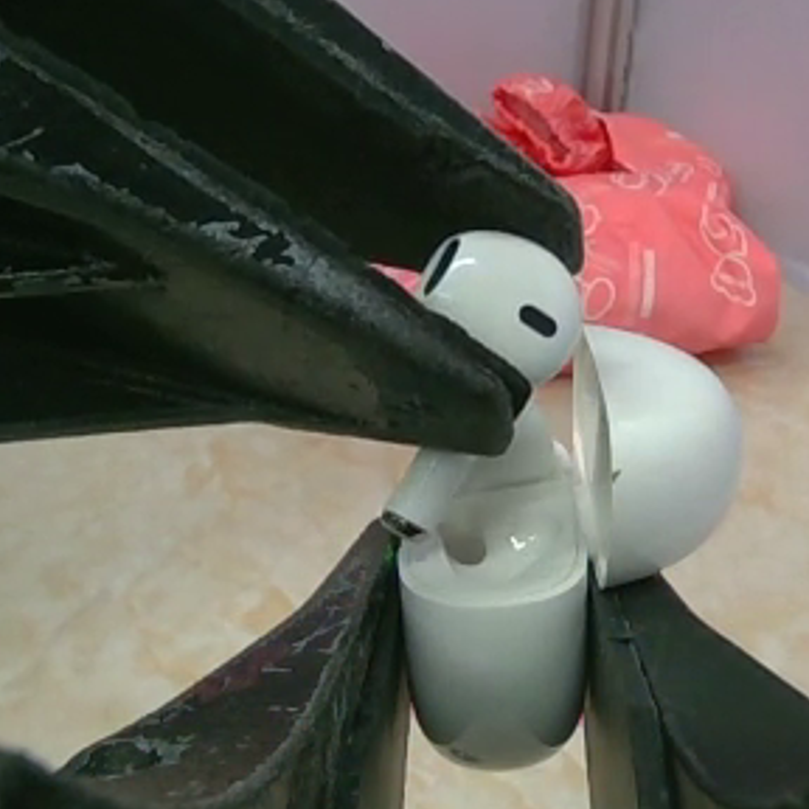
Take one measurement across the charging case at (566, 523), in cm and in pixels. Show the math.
True span: about 4.9 cm
Edges: (424, 728), (684, 355)
Apparent span = sqrt((684 - 424)^2 + (728 - 355)^2) = 455 px
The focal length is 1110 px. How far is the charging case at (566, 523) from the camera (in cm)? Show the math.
Depth = focal length * true span / apparent span = 1110 * 4.9 / 455 = 12.0 cm
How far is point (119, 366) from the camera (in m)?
0.11
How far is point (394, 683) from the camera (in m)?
0.11
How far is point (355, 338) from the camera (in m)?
0.10
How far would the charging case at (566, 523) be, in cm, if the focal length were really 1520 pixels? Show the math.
Depth = focal length * true span / apparent span = 1520 * 4.9 / 455 = 16.4 cm
